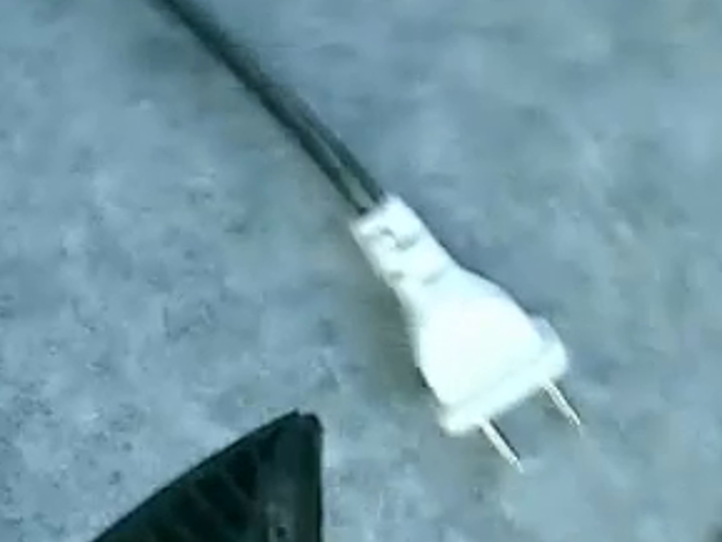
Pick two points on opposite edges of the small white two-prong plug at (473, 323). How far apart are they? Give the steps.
Real size ~ 1.8 cm
Opposite edges: (412, 351), (517, 304)
Size in the image = sqrt((517 - 412)**2 + (351 - 304)**2) = 115 px
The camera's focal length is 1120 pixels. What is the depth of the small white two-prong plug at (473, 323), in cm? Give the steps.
Depth = focal length * real size / size in the image = 1120 * 1.8 / 115 = 17.5 cm
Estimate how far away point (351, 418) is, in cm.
19.4
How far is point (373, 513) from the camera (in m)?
0.20
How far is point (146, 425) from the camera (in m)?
0.19
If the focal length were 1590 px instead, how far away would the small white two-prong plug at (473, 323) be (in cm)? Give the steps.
Depth = focal length * real size / size in the image = 1590 * 1.8 / 115 = 24.9 cm
